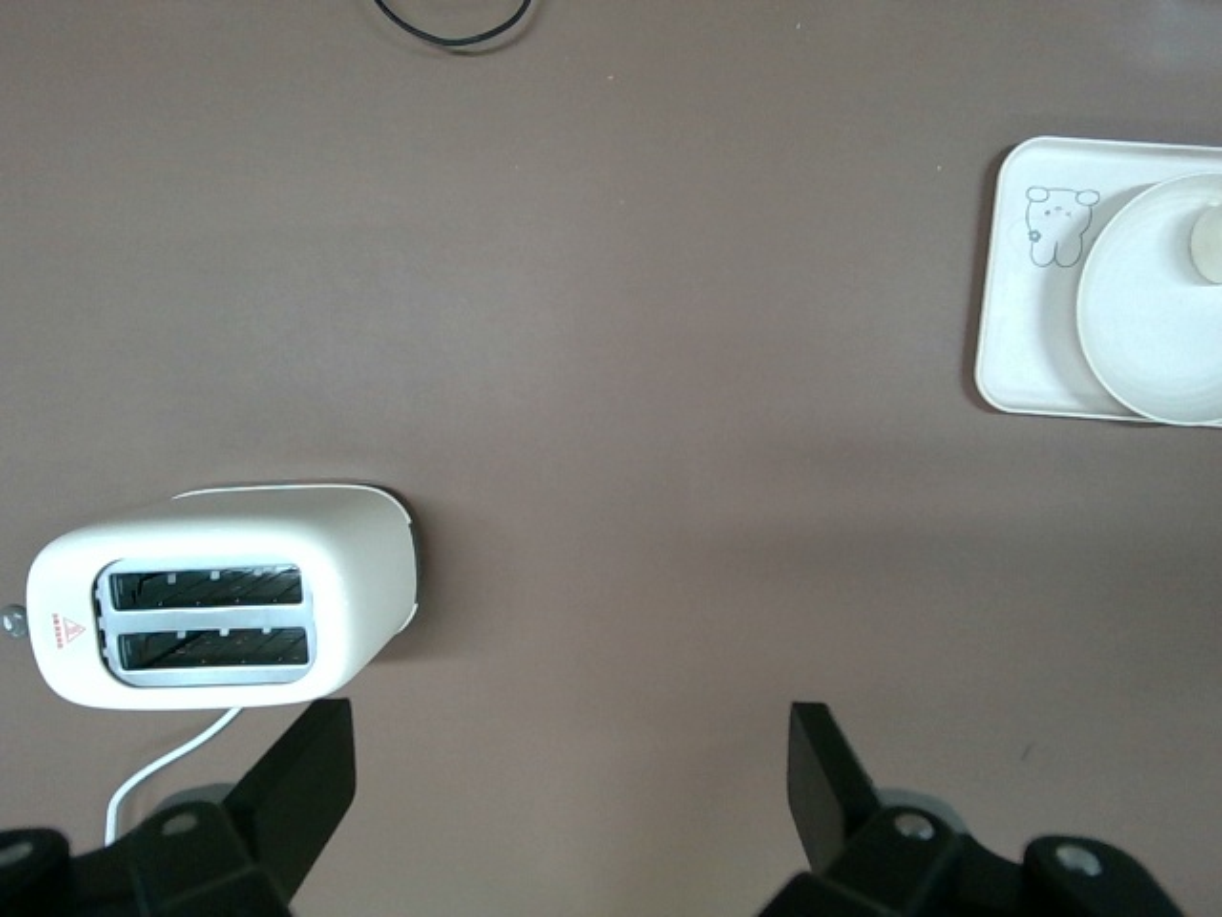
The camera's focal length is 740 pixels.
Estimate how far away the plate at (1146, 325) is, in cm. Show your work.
Actual span ≈ 18.4 cm
Edges: (1148, 190), (1148, 417)
Apparent span = 417 - 190 = 227 px
Distance from the camera = focal length * actual span / apparent span = 740 * 18.4 / 227 = 60.0 cm
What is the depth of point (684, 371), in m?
0.620
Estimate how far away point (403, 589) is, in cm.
59.5
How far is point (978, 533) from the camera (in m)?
0.633
